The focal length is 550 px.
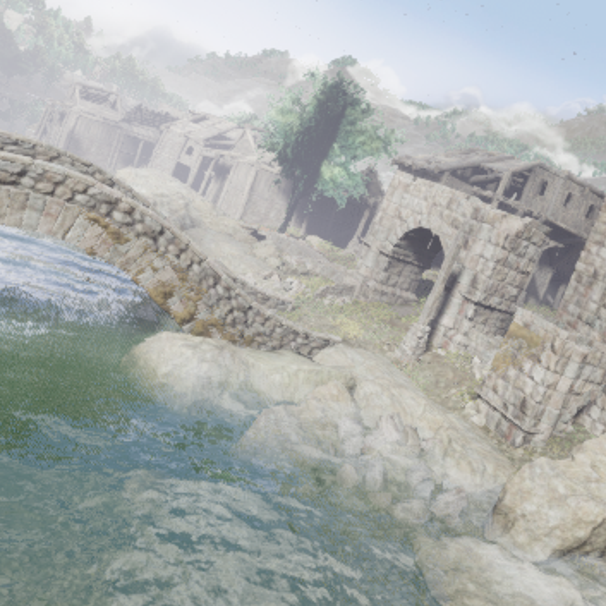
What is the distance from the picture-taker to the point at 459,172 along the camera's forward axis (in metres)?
38.7

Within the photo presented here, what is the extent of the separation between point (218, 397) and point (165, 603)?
6713 mm

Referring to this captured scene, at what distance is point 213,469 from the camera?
13.0 metres

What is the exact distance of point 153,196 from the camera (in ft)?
111

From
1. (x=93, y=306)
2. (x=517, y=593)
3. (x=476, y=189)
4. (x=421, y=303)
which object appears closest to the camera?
(x=517, y=593)

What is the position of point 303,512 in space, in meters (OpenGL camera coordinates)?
(0.11, -4.39, -12.27)

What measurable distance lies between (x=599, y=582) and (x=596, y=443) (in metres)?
2.93

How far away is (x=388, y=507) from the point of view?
12.9m

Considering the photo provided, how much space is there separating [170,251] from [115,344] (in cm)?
388

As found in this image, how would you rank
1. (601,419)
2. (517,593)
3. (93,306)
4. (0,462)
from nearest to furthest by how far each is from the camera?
1. (517,593)
2. (0,462)
3. (601,419)
4. (93,306)

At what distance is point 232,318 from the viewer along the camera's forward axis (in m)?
17.7

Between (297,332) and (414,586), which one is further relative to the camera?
(297,332)

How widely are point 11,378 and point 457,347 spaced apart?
14.4 metres

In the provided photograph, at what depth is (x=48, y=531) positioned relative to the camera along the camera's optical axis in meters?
10.2

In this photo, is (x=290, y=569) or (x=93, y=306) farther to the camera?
(x=93, y=306)

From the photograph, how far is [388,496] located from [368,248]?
49.6ft

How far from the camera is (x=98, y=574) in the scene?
31.7 ft

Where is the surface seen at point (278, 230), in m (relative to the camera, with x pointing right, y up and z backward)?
(-1.62, 5.84, -43.70)

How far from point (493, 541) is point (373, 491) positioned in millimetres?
2939

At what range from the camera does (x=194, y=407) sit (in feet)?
49.9

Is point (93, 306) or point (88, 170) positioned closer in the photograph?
point (88, 170)

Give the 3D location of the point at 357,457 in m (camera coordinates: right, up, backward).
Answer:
(1.46, -3.75, -13.88)

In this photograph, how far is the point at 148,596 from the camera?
9513mm
